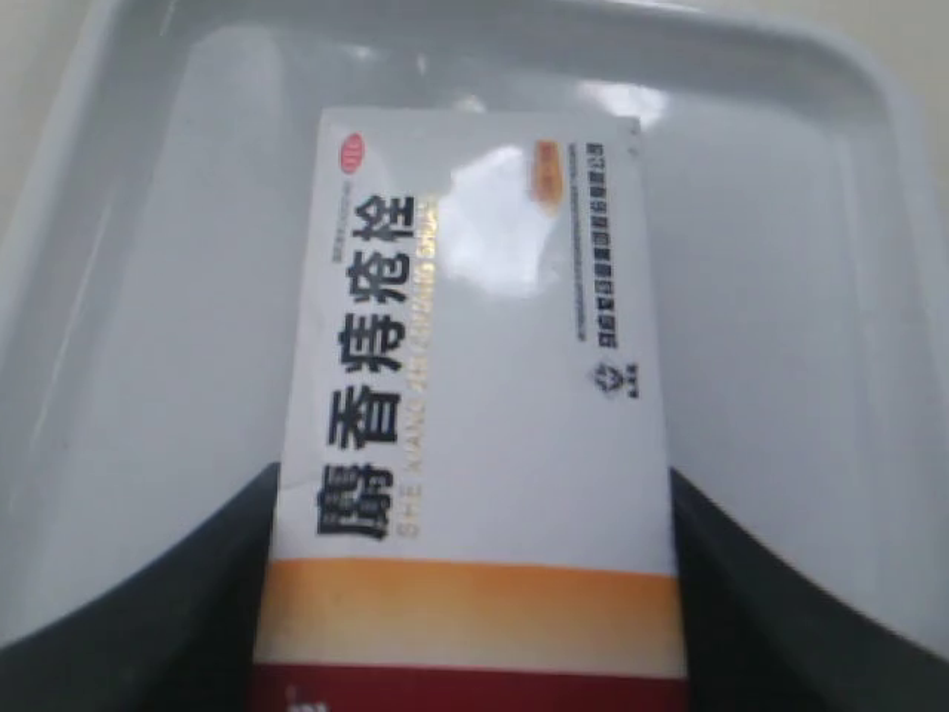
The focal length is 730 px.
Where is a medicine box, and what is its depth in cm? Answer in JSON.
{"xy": [475, 386], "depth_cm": 9.9}
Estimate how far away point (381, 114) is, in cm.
11.5
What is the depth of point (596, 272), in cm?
10.8
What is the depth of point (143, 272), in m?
0.149
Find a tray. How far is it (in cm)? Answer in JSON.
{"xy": [831, 297], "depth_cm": 16.6}
